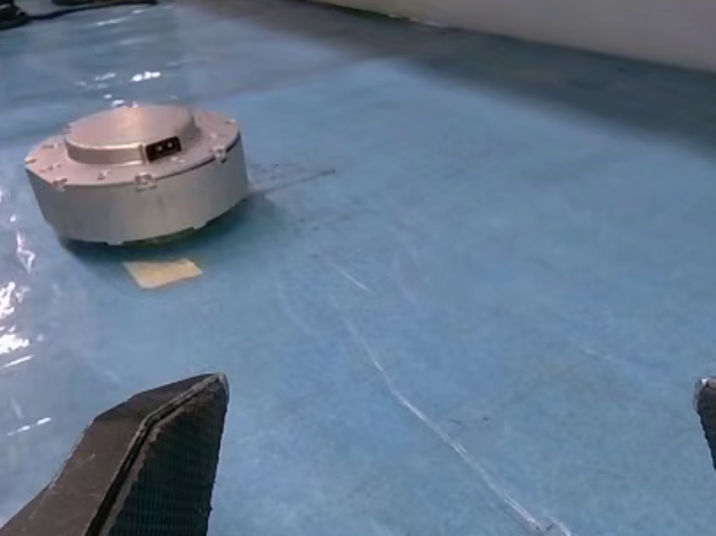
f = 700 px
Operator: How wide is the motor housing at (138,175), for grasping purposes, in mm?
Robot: That'd be about 93 mm.
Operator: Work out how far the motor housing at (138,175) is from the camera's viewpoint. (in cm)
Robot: 28.7 cm or so.
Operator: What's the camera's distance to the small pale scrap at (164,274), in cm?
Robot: 28.9 cm or so.
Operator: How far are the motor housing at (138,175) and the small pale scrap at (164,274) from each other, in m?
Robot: They're about 0.042 m apart.
